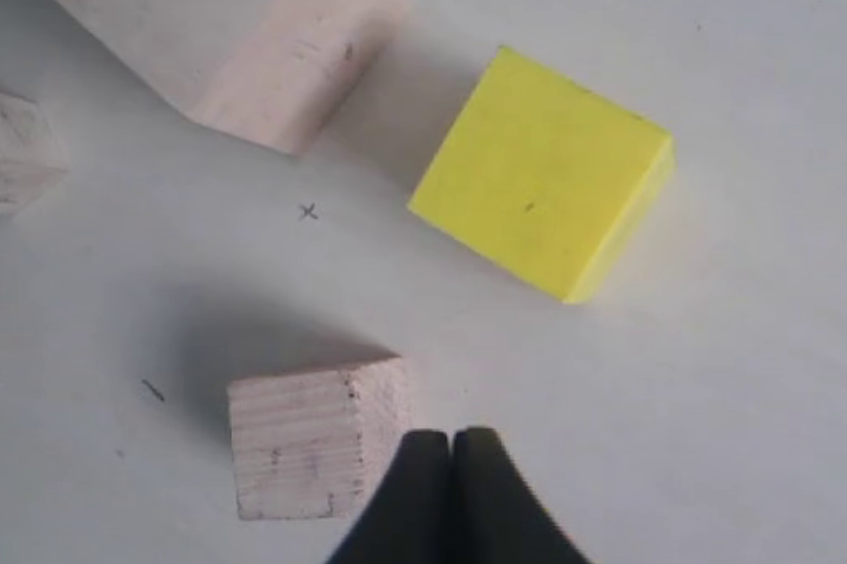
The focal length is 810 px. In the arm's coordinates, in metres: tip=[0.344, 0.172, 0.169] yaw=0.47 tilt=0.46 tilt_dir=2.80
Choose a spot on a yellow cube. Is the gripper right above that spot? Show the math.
Yellow cube: pixel (545, 176)
Going straight down, the gripper lands at: (602, 344)
Error right in the image ≈ -0.012 m
Error up in the image ≈ 0.058 m
Image right, in the arm's axes = (cos(yaw), sin(yaw)) = (cos(0.47), sin(0.47)) = (0.892, 0.453)
Image up, in the arm's axes = (-sin(yaw), cos(yaw)) = (-0.453, 0.892)
Move = error right × image right + error up × image up = -0.012 × (0.892, 0.453) + 0.058 × (-0.453, 0.892) = (-0.037, 0.046) m
Target = tip + move = (0.344, 0.172) + (-0.037, 0.046) = (0.307, 0.218) m
Length of the move = √((-0.037)² + 0.046²) = 0.059 m
Lined up (within 0.02 m)? 0.059 ≥ 0.02, so no
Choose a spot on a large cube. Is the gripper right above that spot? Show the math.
Large cube: pixel (250, 10)
Going straight down, the gripper lands at: (602, 344)
Error right in the image ≈ -0.104 m
Error up in the image ≈ 0.109 m
Image right, in the arm's axes = (cos(yaw), sin(yaw)) = (cos(0.47), sin(0.47)) = (0.892, 0.453)
Image up, in the arm's axes = (-sin(yaw), cos(yaw)) = (-0.453, 0.892)
Move = error right × image right + error up × image up = -0.104 × (0.892, 0.453) + 0.109 × (-0.453, 0.892) = (-0.142, 0.050) m
Target = tip + move = (0.344, 0.172) + (-0.142, 0.050) = (0.202, 0.222) m
Length of the move = √((-0.142)² + 0.050²) = 0.151 m
Lined up (within 0.02 m)? 0.151 ≥ 0.02, so no
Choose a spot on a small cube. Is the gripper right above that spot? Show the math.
Small cube: pixel (316, 435)
Going straight down, the gripper lands at: (602, 344)
Error right in the image ≈ -0.091 m
Error up in the image ≈ -0.030 m
Image right, in the arm's axes = (cos(yaw), sin(yaw)) = (cos(0.47), sin(0.47)) = (0.892, 0.453)
Image up, in the arm's axes = (-sin(yaw), cos(yaw)) = (-0.453, 0.892)
Move = error right × image right + error up × image up = -0.091 × (0.892, 0.453) + (-0.030) × (-0.453, 0.892) = (-0.068, -0.068) m
Target = tip + move = (0.344, 0.172) + (-0.068, -0.068) = (0.276, 0.104) m
Length of the move = √((-0.068)² + (-0.068)²) = 0.096 m
Lined up (within 0.02 m)? 0.096 ≥ 0.02, so no
